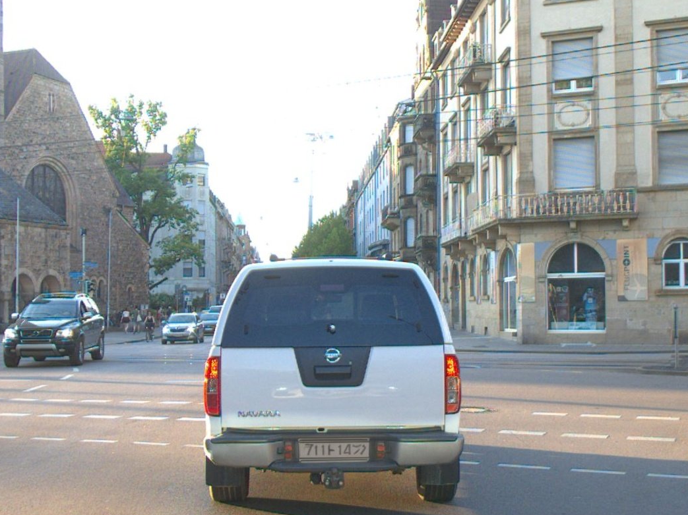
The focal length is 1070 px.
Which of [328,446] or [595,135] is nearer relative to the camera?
[328,446]

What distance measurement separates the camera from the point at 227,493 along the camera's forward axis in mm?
7617

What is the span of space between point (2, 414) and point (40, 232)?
55.8m

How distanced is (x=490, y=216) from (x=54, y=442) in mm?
33499

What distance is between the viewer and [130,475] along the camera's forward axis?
9191 mm

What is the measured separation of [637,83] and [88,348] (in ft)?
77.1

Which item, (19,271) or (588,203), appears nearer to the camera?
(588,203)

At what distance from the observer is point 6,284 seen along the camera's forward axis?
64936 millimetres

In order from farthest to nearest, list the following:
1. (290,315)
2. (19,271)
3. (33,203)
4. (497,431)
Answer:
1. (33,203)
2. (19,271)
3. (497,431)
4. (290,315)

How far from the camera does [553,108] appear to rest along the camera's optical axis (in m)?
41.7

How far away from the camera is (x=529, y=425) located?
12427mm

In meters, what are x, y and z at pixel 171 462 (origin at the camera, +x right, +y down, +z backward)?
(-1.59, 1.81, -9.77)

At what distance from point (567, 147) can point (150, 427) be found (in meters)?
31.6

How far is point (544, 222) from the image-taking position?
137ft

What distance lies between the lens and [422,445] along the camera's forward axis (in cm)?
680

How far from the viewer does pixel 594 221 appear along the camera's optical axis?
40.9 m

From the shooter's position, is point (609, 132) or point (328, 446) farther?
point (609, 132)

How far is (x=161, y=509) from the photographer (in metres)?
7.64

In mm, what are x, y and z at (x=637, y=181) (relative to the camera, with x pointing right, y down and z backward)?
(11084, -2729, -40400)

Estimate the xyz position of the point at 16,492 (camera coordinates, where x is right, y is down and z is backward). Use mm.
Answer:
(-2602, 1786, -8392)

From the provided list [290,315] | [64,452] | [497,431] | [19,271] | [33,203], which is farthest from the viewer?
[33,203]

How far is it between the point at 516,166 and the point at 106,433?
33.0 meters

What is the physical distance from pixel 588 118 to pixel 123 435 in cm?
3244
